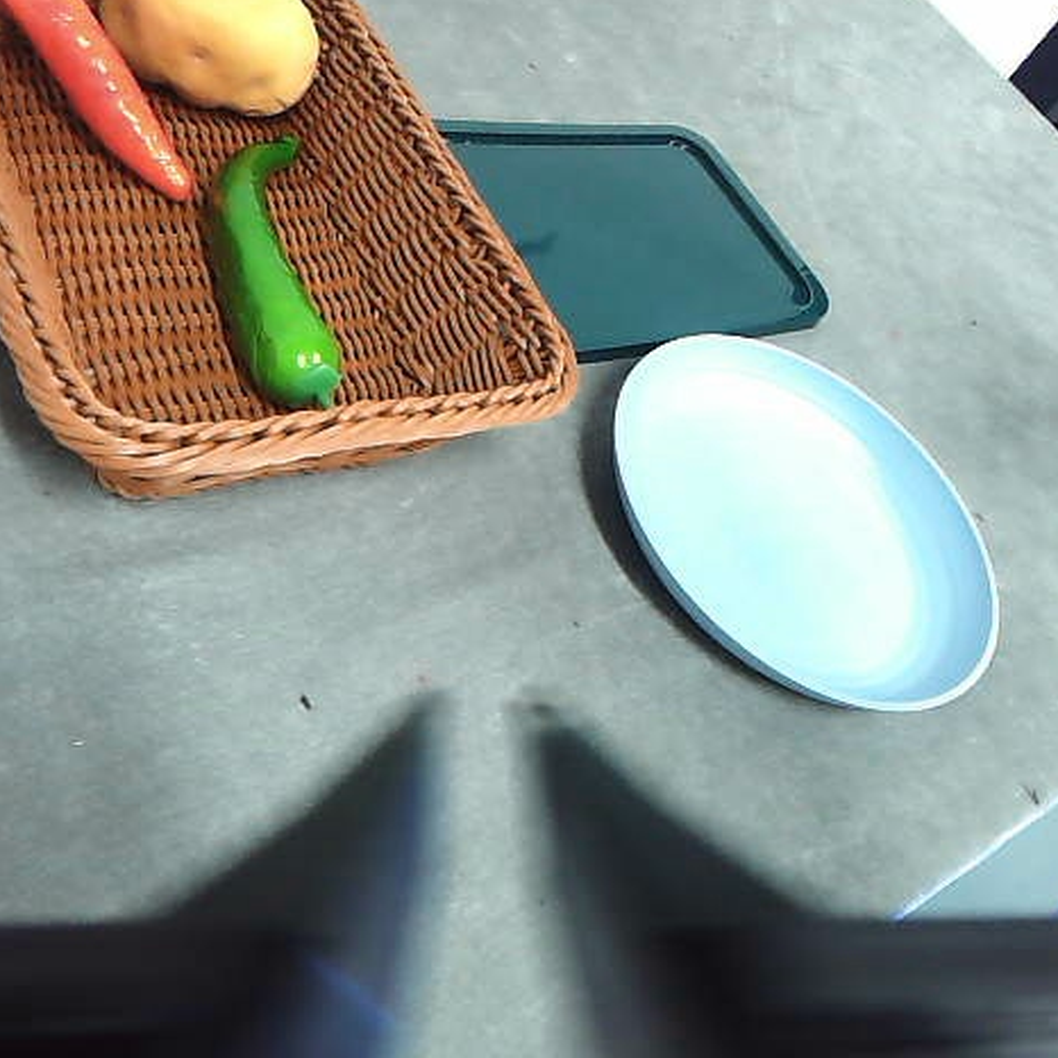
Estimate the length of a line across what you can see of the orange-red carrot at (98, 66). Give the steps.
Real size ≈ 2.6 cm
Edge pixels: (66, 92), (120, 50)
Size in the image = √((120 - 66)² + (92 - 50)²) = 68 px
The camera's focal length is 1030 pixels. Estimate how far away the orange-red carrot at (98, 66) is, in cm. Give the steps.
Depth = focal length × real size / size in the image = 1030 × 2.6 / 68 = 39.4 cm
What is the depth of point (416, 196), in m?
0.428
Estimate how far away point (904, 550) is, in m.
0.504
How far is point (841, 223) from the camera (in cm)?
66.9
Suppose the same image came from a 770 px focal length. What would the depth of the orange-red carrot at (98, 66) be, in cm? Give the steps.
Depth = focal length × real size / size in the image = 770 × 2.6 / 68 = 29.4 cm
